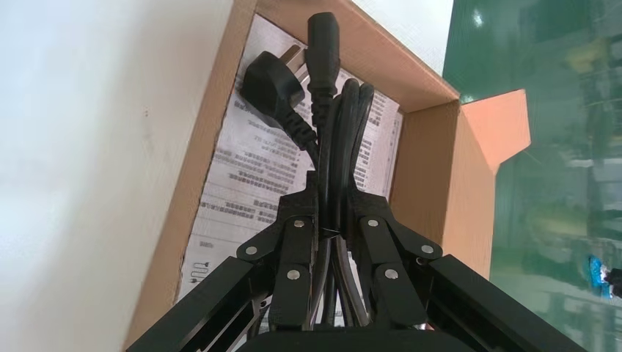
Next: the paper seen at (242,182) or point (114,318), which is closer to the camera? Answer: Point (114,318)
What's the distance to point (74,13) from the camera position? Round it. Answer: 6 in
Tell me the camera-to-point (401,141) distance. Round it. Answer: 11 in
